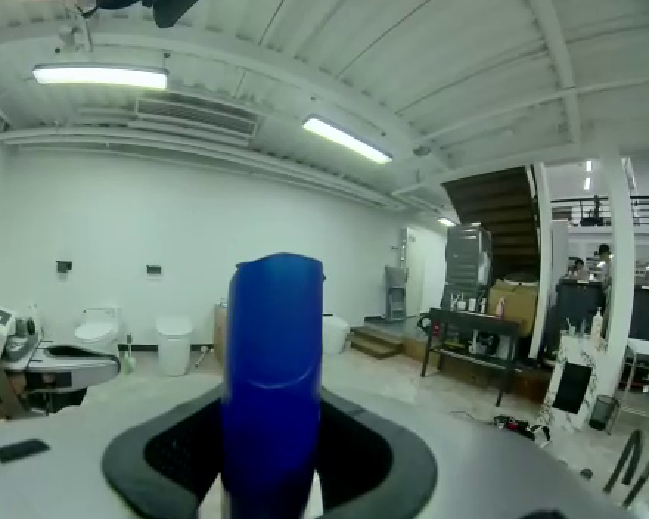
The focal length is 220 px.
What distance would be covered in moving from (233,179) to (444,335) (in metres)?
3.39

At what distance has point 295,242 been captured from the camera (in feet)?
10.59

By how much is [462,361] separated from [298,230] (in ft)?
9.12

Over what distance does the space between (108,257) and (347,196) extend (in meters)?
3.50

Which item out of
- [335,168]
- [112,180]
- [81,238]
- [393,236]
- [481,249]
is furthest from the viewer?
[393,236]

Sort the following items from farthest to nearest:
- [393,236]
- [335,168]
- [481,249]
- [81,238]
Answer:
1. [393,236]
2. [335,168]
3. [481,249]
4. [81,238]

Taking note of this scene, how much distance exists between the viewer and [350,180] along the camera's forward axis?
144.94 inches

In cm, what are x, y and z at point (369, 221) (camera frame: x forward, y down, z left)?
(411.5, -68.0, -81.9)

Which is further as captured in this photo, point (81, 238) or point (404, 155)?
point (404, 155)

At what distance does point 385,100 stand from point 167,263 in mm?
2947

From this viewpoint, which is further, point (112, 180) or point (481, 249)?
point (481, 249)

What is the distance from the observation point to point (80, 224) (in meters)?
1.62

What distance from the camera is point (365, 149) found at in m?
2.31

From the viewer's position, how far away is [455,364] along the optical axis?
2542 mm

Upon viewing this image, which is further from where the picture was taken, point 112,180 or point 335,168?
point 335,168

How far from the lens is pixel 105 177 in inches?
70.35

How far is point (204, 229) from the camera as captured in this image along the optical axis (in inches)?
98.41

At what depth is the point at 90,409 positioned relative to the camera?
0.80 meters

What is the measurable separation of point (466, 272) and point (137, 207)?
420.6 cm

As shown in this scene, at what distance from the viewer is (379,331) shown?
11.930 feet

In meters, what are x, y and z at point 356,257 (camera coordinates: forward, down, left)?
(3.907, -0.041, -0.546)

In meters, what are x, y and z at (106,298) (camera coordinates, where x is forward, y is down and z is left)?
(1.795, 0.415, 2.484)

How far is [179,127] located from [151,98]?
1.397 feet
